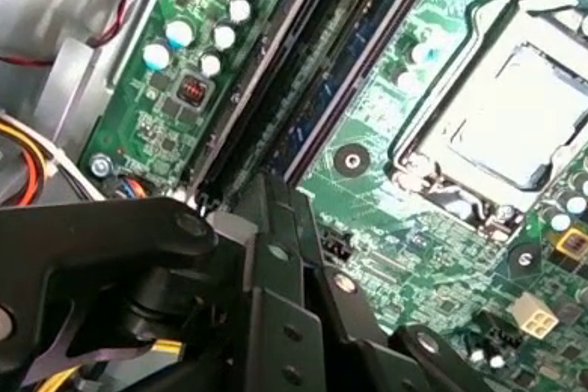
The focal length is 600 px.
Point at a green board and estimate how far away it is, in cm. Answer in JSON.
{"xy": [427, 269], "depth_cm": 22.1}
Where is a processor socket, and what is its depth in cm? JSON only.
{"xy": [523, 94], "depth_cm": 18.6}
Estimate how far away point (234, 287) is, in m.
0.113
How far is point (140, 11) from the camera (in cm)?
18.9
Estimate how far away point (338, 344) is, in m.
0.109
